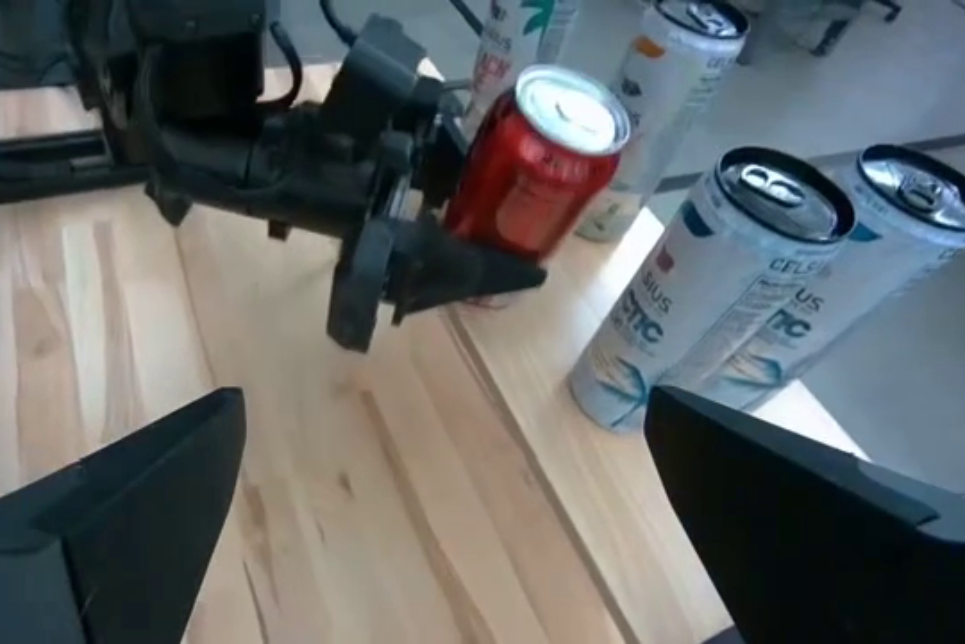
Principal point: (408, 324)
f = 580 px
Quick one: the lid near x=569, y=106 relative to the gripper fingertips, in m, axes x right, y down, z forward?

(0.067, -0.118, 0.162)

